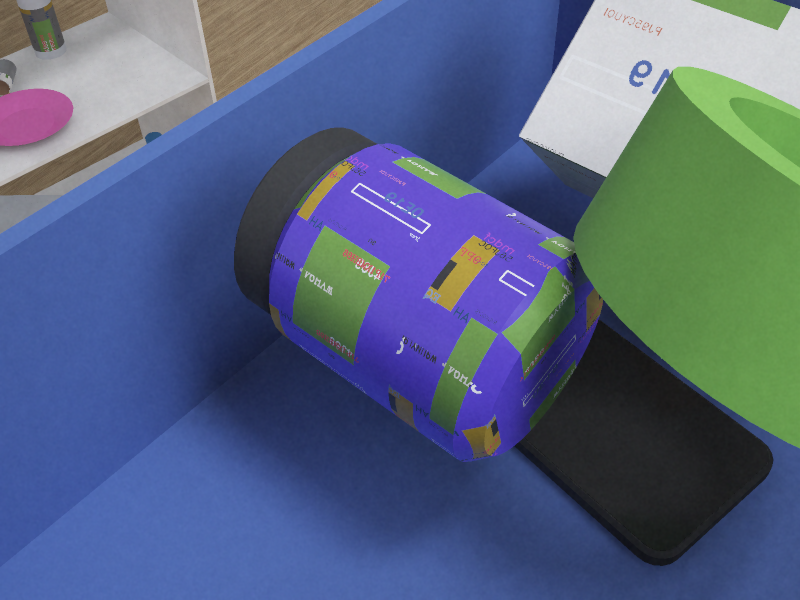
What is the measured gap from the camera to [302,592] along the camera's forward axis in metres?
0.318

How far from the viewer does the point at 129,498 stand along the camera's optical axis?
344mm

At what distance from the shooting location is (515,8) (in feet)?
1.383

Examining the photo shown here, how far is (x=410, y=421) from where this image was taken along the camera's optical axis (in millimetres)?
263

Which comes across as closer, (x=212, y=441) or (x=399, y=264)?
(x=399, y=264)

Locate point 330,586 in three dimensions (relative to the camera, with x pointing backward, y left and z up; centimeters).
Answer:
(-31.9, 2.4, -9.8)

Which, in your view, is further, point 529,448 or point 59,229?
point 529,448

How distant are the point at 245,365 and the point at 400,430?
0.072 meters

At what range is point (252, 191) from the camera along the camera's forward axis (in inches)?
13.31

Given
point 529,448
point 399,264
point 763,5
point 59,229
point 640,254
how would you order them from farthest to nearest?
point 529,448
point 763,5
point 59,229
point 399,264
point 640,254

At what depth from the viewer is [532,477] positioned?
0.347m

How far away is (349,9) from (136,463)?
2.107 metres

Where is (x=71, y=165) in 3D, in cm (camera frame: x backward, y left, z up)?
(-191.1, 67.0, 27.4)

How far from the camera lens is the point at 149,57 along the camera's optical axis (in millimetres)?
1634

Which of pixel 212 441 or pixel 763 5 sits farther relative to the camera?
pixel 212 441

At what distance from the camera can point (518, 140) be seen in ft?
1.594

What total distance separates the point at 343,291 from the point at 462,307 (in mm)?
35

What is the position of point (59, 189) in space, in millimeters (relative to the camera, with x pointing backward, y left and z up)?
(-1848, 672, 218)

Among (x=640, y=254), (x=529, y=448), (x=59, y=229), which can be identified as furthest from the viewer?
(x=529, y=448)

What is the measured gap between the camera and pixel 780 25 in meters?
0.305

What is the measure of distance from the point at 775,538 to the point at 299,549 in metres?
0.166

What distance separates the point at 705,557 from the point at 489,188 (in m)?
0.208

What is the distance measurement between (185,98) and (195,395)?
1420 millimetres
